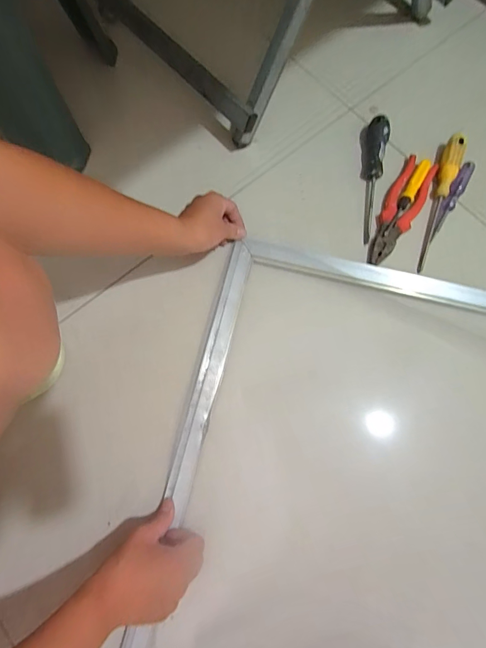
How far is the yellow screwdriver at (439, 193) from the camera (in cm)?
52.0
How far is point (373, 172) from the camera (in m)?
0.519
